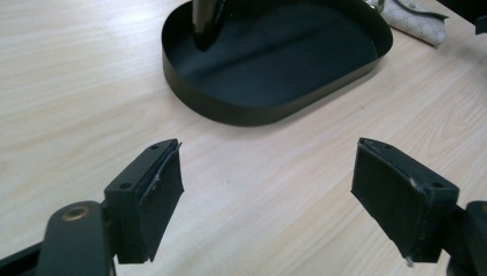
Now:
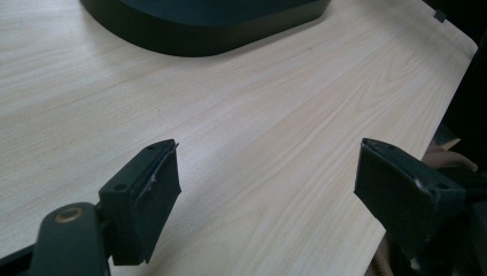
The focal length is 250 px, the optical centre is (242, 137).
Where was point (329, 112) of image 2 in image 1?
hidden
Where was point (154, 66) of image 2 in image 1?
[224, 137]
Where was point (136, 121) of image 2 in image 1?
[211, 192]
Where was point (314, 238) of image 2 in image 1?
out of view
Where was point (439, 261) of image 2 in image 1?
on the gripper
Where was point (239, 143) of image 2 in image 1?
[296, 211]
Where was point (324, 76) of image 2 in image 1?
[376, 137]
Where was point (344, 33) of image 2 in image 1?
[397, 87]
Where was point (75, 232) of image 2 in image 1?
on the gripper
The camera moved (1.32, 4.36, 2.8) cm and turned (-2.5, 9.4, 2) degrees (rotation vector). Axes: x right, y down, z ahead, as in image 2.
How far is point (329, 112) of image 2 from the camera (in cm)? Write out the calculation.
In image 1: hidden, so can't triangulate
Depth ≈ 21.4 cm
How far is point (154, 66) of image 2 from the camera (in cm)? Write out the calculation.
In image 1: (224, 137)
Lens distortion: small
With the camera's turn undone = (224, 137) rotated by (2.5, -9.4, -2) degrees = (182, 127)
Disparity in y = 127 - 66 = 61 px
Pixels from centre = 127 - 137 = -10 px
Depth = (focal length * move down - pixels from centre * move ahead) / disparity = (250 * 4.36 - (-10) * 2.8) / 61 = (1090 - (-28)) / 61 = 1118 / 61 = 18.3 cm
